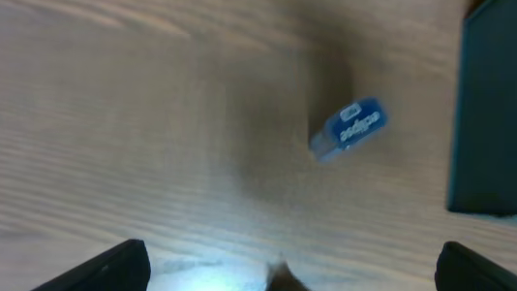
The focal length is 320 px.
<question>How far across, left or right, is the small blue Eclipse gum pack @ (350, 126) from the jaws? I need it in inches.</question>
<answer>1.5 to the right</answer>
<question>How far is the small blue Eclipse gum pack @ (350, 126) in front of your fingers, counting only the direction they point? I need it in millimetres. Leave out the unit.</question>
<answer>107</answer>
